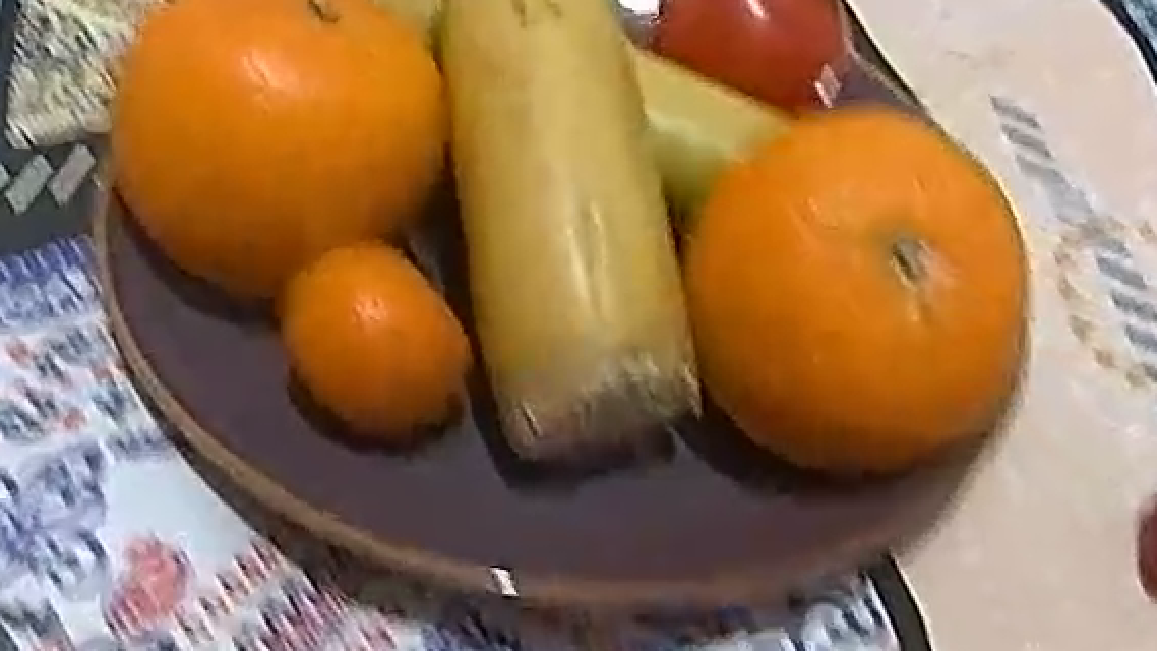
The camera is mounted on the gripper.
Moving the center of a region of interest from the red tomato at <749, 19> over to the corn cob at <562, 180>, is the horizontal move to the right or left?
left
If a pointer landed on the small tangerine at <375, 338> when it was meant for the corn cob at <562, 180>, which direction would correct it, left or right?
right
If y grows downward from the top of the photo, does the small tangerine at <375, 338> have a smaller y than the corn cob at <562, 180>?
no
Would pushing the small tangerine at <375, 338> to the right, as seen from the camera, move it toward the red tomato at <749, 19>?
yes
